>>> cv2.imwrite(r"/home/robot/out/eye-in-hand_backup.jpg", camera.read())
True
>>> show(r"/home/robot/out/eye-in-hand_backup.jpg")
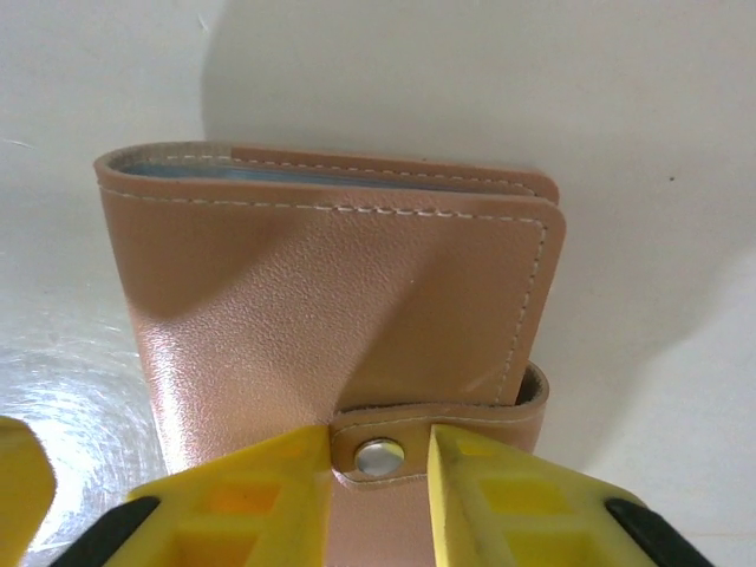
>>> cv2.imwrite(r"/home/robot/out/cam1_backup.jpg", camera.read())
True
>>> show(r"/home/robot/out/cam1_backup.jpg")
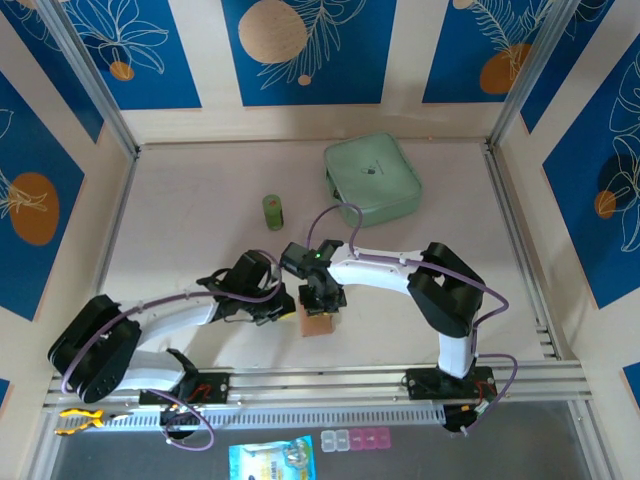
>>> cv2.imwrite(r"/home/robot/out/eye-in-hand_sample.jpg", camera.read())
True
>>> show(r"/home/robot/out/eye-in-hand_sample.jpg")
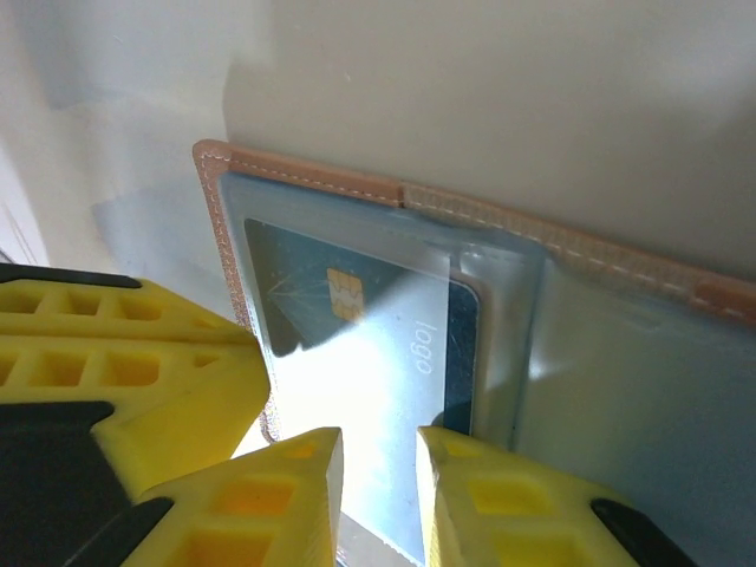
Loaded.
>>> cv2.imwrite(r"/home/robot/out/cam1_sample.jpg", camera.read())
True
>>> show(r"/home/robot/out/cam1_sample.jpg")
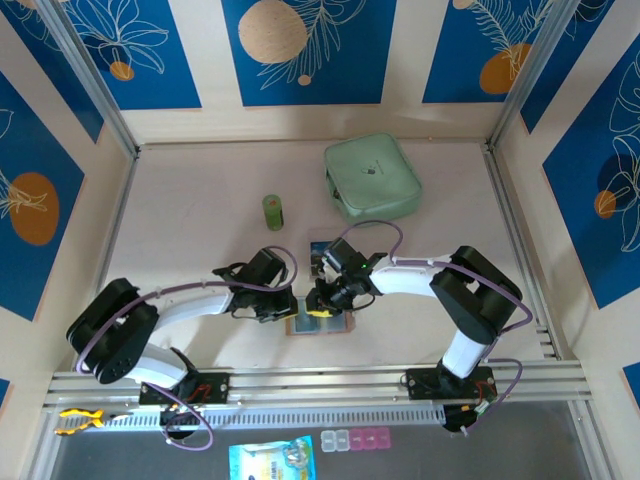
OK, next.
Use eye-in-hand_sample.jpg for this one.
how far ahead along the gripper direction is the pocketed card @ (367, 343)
0.4in.
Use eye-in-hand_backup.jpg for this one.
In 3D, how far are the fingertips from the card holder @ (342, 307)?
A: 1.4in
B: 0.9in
A
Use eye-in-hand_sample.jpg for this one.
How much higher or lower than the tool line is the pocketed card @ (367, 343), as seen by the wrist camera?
Up: 0.8in.
